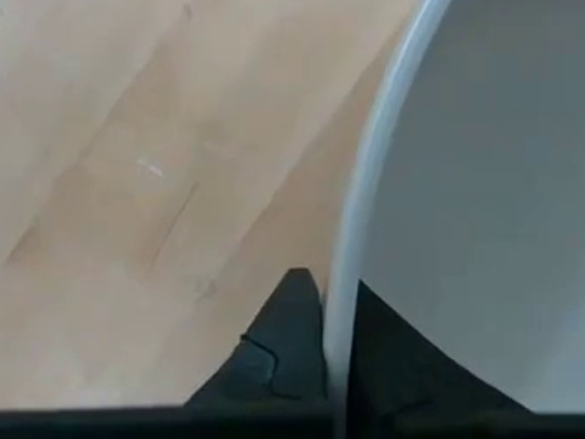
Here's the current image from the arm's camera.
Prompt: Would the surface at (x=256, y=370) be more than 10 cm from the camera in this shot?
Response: No.

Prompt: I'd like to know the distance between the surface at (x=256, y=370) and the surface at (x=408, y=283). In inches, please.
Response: 2.6 in.

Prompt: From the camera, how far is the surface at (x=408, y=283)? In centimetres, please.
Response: 12.8 cm.

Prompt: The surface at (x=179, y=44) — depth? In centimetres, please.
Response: 13.2 cm.

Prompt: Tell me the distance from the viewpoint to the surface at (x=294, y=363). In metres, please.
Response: 0.071 m.

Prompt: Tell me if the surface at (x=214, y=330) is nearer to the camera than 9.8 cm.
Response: No.

